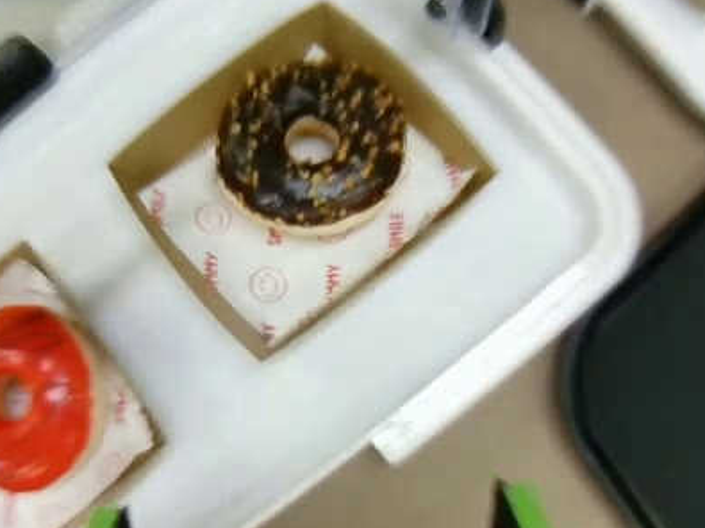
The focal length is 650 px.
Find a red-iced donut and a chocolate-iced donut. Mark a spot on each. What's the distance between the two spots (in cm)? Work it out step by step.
Red-iced donut: at (20, 396), depth ≈ 30.4 cm
Chocolate-iced donut: at (338, 102), depth ≈ 29.4 cm
Offset in the image plane ≈ 21.0 cm
Depth offset = 30.4 − 29.4 = 1.0 cm
Straight-line distance = √(offset in the image plane² + depth offset²) = √(21.0² + 1.0²) = 21.0 cm
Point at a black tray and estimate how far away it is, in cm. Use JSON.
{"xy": [698, 370], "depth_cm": 28.3}
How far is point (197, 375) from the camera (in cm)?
32.1
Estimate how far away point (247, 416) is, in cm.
31.4
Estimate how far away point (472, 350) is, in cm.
30.0
